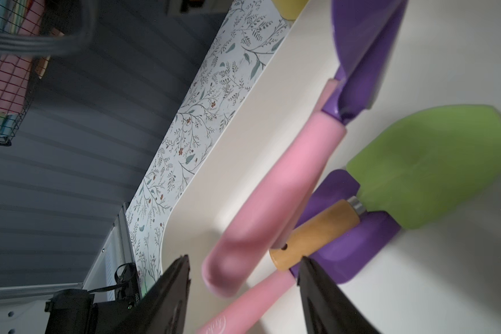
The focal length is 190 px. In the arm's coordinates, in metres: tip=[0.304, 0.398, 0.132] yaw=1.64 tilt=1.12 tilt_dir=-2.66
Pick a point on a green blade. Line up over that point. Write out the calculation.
Green blade: pixel (433, 160)
Spot straight below the gripper: (247, 268)
Error right in the image ≈ 0.095 m
Error up in the image ≈ 0.068 m
Image right, in the arm's axes = (cos(yaw), sin(yaw)) = (cos(1.64), sin(1.64)) = (-0.069, 0.998)
Image up, in the arm's axes = (-sin(yaw), cos(yaw)) = (-0.998, -0.069)
Move = error right × image right + error up × image up = 0.095 × (-0.069, 0.998) + 0.068 × (-0.998, -0.069) = (-0.074, 0.090) m
Target = tip + move = (0.304, 0.398) + (-0.074, 0.090) = (0.230, 0.488) m
Distance to move = √((-0.074)² + 0.090²) = 0.117 m
Lined up before moving (within 0.02 m)? 0.117 ≥ 0.02, so no
